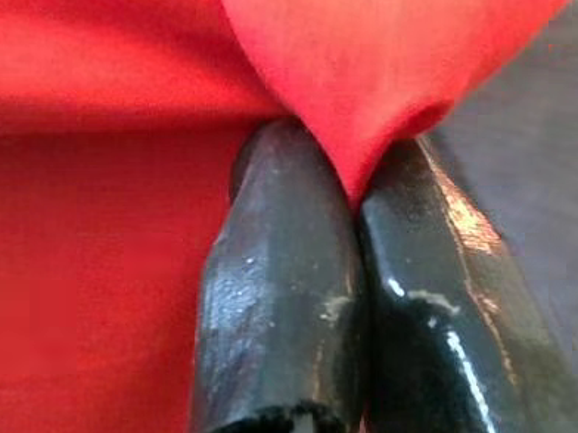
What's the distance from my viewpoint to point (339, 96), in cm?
6.7 centimeters
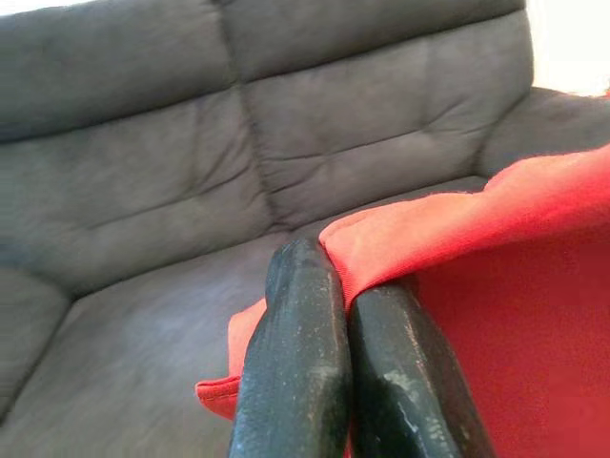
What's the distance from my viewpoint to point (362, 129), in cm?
83.4 centimeters
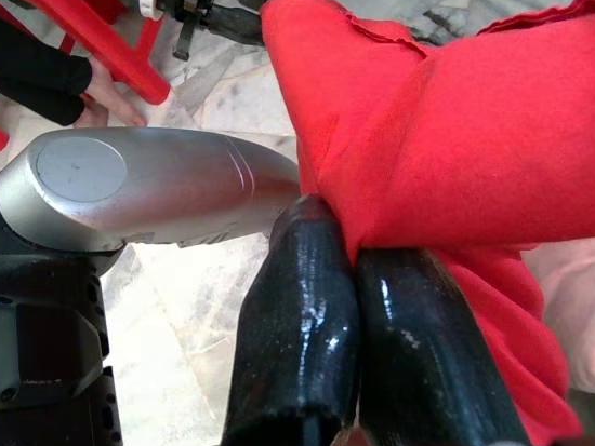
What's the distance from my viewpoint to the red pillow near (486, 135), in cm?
5.7 centimeters
